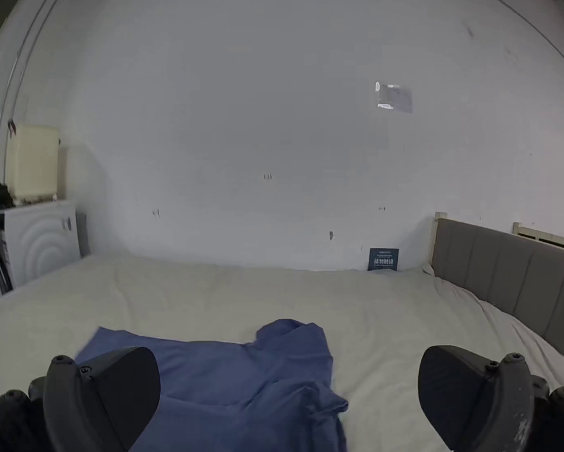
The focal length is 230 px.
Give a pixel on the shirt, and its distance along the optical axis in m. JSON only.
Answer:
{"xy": [237, 399], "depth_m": 0.350}

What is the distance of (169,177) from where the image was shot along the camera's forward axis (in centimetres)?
116.4

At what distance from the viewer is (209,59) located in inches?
41.63

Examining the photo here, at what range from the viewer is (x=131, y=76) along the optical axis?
3.532 feet

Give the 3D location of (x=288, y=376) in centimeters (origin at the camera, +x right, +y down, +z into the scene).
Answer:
(1.1, 30.9, 41.1)

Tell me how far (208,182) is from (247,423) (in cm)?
108.0

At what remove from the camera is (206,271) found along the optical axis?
103.5 cm

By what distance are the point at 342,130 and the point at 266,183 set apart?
18.81 inches

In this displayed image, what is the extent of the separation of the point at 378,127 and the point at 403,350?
3.458 feet

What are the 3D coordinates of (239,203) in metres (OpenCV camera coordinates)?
(-0.215, -0.113, 1.170)

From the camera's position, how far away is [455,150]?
42.34 inches

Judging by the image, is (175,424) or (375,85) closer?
(175,424)

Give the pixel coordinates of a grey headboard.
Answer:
(526, 291)

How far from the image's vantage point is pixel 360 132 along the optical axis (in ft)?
3.60

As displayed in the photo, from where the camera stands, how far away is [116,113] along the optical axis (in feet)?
3.67

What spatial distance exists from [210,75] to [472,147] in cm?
160.7

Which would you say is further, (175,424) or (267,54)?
(267,54)

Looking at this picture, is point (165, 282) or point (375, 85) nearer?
point (165, 282)

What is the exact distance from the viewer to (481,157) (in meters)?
1.07
